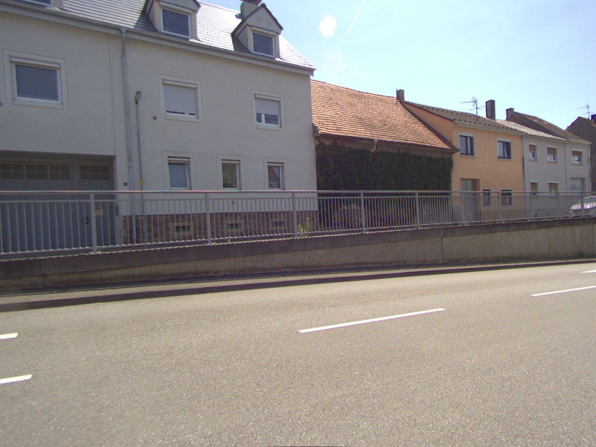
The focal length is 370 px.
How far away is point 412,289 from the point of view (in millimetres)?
8284

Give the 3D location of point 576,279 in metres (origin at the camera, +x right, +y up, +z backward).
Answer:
(8.00, -1.54, -10.25)

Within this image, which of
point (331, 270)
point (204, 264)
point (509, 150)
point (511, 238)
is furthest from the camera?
point (509, 150)

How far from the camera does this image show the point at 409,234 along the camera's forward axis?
12.5 m

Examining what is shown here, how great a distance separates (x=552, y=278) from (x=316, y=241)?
6853 mm

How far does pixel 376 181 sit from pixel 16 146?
50.9 feet

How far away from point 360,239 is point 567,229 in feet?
44.4

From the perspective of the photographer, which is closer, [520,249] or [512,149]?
[520,249]

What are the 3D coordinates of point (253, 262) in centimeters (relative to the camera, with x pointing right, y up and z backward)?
(-117, -101, -982)

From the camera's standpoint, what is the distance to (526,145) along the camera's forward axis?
97.6ft

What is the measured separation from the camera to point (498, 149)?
91.7ft

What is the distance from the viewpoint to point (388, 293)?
7871mm

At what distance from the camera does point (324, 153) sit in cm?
1823

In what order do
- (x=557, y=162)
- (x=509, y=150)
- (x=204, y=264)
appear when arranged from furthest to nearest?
1. (x=557, y=162)
2. (x=509, y=150)
3. (x=204, y=264)

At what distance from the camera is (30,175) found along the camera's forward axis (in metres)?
13.7

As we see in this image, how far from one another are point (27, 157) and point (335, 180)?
1260 centimetres

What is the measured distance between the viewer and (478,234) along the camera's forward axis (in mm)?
14604

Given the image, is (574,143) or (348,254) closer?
(348,254)

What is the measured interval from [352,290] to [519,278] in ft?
18.0

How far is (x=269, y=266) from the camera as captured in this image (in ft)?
32.9

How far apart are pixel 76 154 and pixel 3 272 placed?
731cm

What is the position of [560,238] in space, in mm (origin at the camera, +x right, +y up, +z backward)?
(13067, -746, -17752)
